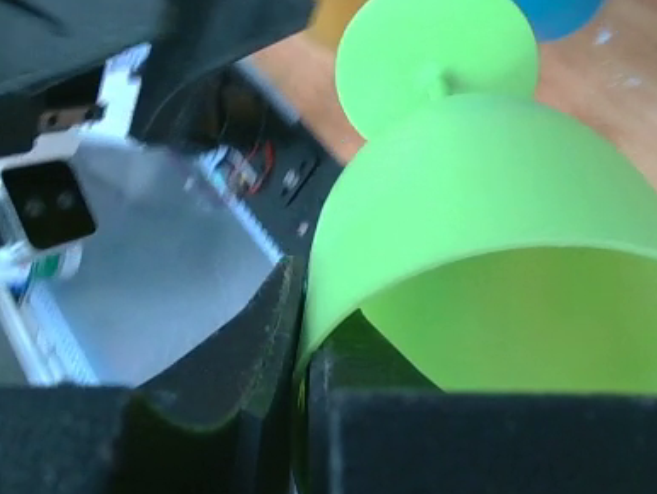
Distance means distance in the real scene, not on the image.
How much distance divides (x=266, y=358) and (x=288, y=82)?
611mm

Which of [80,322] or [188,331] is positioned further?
[80,322]

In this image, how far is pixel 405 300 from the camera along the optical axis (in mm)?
170

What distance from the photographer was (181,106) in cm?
31.1

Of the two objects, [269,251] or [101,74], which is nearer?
[101,74]

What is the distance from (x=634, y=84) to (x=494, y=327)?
1.243ft

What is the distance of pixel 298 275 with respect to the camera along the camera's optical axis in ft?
0.44

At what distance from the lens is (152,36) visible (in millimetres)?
185

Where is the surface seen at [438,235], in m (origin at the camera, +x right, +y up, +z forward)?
(0.016, 0.002, 0.097)

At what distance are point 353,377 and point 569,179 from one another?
4.9cm

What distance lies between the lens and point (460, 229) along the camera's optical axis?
0.317ft

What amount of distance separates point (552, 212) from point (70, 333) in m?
0.91

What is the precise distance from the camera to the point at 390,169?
0.12m

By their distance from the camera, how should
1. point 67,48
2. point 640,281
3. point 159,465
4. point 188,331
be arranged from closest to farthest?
point 159,465, point 640,281, point 67,48, point 188,331

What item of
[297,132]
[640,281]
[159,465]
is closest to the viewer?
[159,465]

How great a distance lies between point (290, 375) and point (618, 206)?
0.06m

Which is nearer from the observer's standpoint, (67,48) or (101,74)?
(67,48)

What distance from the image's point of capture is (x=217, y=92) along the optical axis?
0.61 m

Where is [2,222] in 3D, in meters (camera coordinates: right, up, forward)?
(-0.145, 0.011, 0.295)

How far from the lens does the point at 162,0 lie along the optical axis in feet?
0.58

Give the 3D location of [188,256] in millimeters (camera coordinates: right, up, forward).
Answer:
(-161, -9, 767)

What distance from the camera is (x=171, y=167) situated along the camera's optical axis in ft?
2.57

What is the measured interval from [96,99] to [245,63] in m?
0.42
